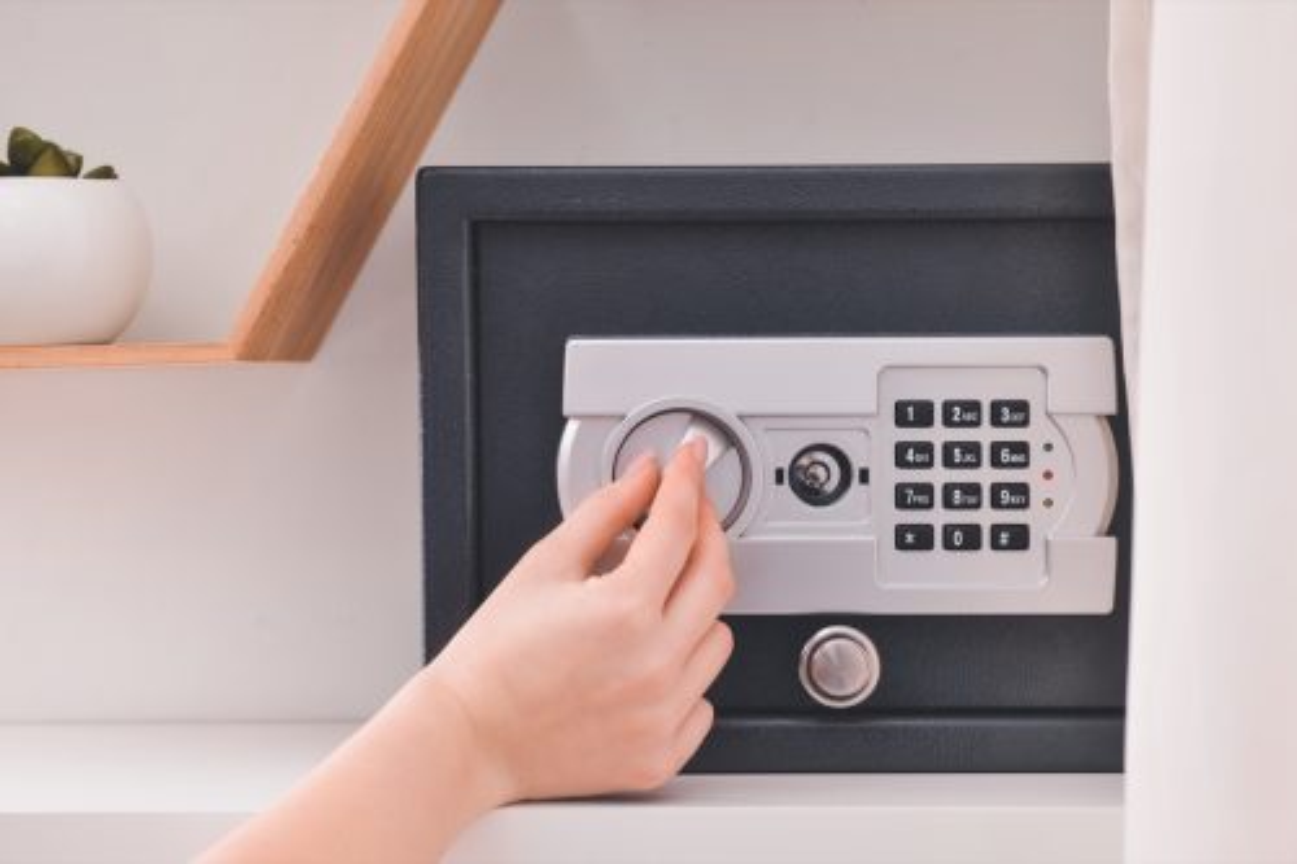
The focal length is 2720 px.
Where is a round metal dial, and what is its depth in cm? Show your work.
Position in the image: (717, 465)
Edges: (639, 424), (750, 486)
Size in pixels = √((750 - 639)² + (486 - 424)²) = 127 px
True size ≈ 4.8 cm
Depth = focal length · true size / size in pixels = 2720 · 4.8 / 127 = 102.8 cm
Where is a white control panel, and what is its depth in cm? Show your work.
Position in the image: (875, 463)
Edges: (564, 411), (1114, 504)
Size in pixels = √((1114 - 564)² + (504 - 411)²) = 558 px
True size ≈ 21.1 cm
Depth = focal length · true size / size in pixels = 2720 · 21.1 / 558 = 102.9 cm
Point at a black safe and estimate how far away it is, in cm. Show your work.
Position in the image: (782, 297)
Edges: (418, 177), (1124, 639)
Size in pixels = √((1124 - 418)² + (639 - 177)²) = 844 px
True size ≈ 32.3 cm
Depth = focal length · true size / size in pixels = 2720 · 32.3 / 844 = 104.1 cm
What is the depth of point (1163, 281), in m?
0.812
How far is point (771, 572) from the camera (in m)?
1.029
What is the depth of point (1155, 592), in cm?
80.8
